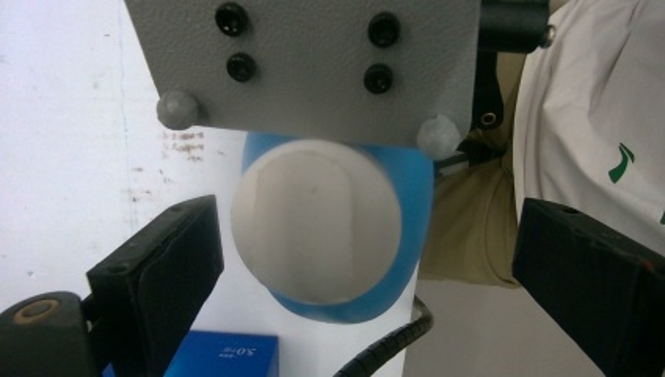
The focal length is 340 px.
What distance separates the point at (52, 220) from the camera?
Around 353 millimetres
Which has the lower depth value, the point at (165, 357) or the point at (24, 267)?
The point at (165, 357)
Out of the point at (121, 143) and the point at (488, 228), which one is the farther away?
The point at (488, 228)
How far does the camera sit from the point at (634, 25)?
Around 322 millimetres
